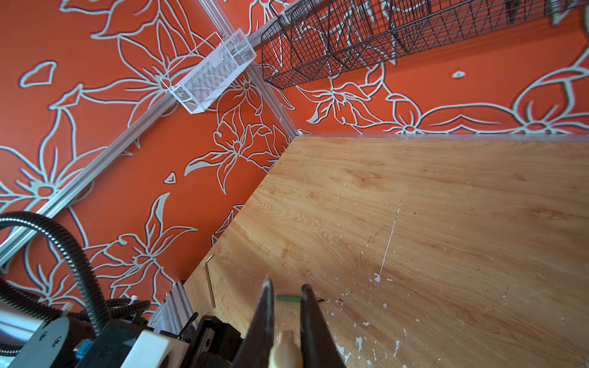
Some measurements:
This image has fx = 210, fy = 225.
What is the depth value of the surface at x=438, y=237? 0.386 metres
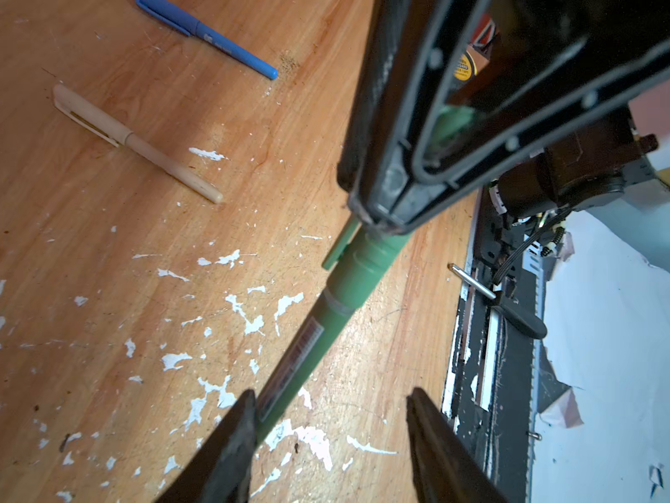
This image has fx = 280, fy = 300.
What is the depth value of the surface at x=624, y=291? 0.449 metres
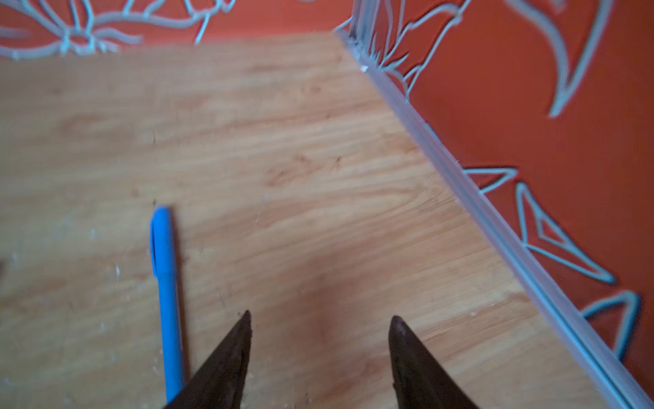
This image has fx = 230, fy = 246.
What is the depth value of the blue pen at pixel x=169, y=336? 0.148 metres
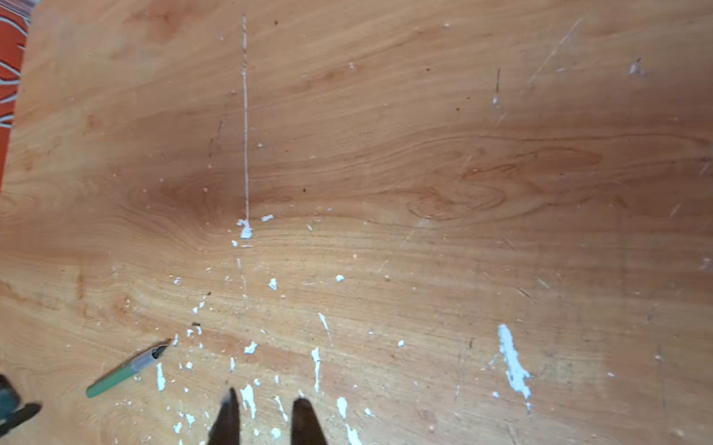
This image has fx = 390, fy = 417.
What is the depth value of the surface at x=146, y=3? 0.381 metres
